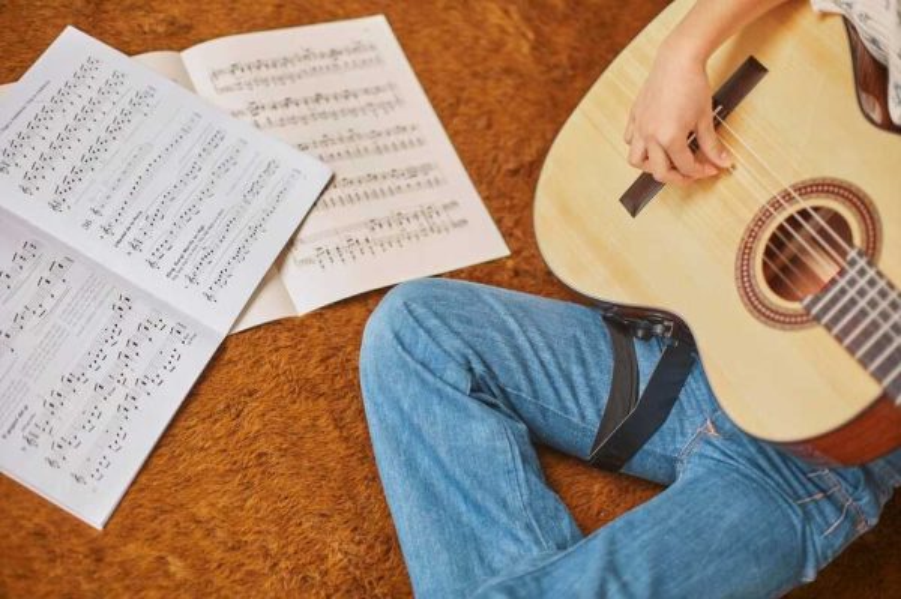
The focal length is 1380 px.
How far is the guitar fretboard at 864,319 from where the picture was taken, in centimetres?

106.8 centimetres

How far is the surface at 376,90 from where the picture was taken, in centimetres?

156.7 centimetres

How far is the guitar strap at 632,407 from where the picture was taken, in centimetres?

125.4 centimetres

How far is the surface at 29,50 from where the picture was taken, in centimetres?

146.4 centimetres

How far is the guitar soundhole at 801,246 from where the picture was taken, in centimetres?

114.8 centimetres

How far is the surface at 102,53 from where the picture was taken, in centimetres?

146.4 centimetres

